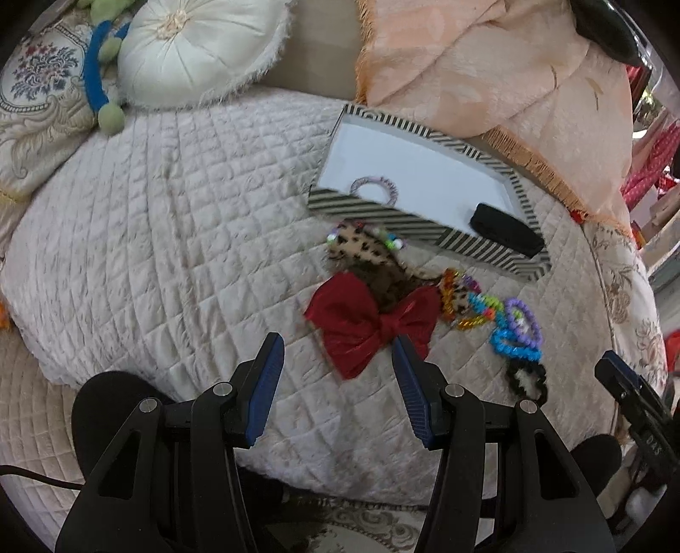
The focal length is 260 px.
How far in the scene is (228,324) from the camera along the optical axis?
19.6 centimetres

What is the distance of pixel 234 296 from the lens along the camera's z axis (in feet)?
0.68

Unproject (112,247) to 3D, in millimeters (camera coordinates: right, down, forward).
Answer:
(-241, -34, 204)

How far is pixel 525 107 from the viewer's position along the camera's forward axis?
0.33 m

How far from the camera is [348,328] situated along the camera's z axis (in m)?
0.19

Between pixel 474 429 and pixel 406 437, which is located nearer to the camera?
pixel 474 429

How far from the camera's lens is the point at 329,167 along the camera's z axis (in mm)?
310

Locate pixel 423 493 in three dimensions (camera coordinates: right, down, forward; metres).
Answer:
(0.073, 0.180, 0.157)

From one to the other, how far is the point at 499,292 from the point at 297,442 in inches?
10.50

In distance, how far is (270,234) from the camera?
247mm

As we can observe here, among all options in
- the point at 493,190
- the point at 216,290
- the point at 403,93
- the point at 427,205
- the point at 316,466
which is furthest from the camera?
the point at 403,93

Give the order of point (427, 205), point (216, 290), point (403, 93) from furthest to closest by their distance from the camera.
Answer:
point (403, 93) → point (427, 205) → point (216, 290)

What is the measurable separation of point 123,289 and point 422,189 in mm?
372

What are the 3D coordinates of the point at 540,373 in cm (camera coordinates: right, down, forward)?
(22.2, 10.3, 20.7)

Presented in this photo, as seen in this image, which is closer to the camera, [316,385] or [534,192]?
[316,385]

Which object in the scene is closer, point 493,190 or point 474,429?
point 474,429

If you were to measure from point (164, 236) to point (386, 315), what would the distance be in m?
0.22

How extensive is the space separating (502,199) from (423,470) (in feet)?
1.38

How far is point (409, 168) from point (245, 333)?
307mm

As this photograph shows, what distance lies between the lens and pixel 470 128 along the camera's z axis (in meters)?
0.41

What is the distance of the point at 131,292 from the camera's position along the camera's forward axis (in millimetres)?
190

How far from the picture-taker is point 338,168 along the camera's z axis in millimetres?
313

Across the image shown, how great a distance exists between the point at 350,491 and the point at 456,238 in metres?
0.26
